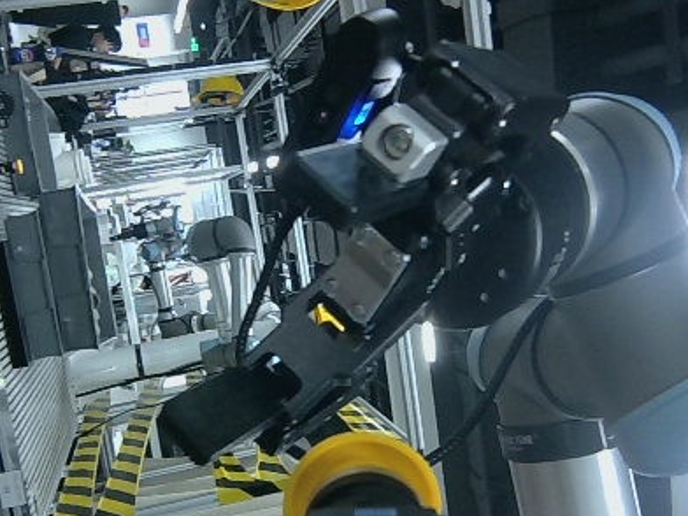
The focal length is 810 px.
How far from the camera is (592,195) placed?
33.1 centimetres

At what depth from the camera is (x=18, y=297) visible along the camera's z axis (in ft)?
5.773

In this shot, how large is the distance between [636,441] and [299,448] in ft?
0.594

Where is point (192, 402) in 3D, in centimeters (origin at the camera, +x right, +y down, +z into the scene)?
(-4.6, 4.4, 24.3)

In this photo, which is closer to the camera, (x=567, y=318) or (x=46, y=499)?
(x=567, y=318)

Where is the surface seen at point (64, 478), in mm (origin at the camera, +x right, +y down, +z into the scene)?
(-716, 563, 2029)

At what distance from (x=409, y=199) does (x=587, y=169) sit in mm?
149

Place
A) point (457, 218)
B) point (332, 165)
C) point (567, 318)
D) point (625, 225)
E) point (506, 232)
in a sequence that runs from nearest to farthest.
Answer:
point (332, 165), point (457, 218), point (506, 232), point (625, 225), point (567, 318)

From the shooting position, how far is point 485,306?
293mm

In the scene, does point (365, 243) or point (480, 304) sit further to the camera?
point (480, 304)

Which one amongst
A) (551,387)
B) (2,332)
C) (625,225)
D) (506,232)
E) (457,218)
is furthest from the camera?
(2,332)

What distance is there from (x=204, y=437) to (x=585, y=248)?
0.615 feet

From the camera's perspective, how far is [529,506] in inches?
20.68

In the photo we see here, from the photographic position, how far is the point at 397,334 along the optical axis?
0.274 m

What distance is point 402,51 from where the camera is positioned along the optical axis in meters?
0.322

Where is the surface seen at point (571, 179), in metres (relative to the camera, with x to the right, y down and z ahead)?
(0.086, -0.029, 0.314)

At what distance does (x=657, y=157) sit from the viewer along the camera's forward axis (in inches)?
15.80

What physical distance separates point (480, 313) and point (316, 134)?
0.341ft

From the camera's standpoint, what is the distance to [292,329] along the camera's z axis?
27.0cm

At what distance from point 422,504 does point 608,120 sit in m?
0.255

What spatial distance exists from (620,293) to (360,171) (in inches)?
9.40

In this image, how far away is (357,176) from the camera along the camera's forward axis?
195 mm

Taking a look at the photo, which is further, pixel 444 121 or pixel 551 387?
pixel 551 387
